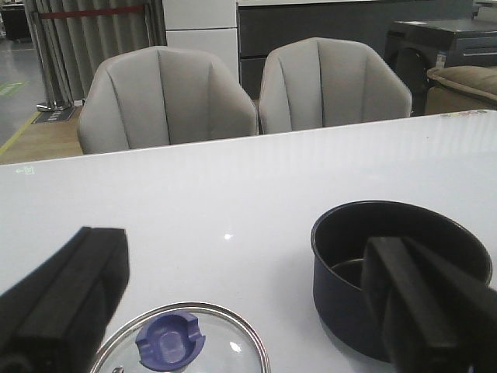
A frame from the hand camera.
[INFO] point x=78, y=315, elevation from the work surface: 11.0 in
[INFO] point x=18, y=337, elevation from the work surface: 11.1 in
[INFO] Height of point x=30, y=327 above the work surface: 11.1 in
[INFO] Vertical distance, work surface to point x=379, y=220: 2.5 in
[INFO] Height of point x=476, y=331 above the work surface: 10.9 in
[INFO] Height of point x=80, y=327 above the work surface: 10.8 in
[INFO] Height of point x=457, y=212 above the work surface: 0.0 in
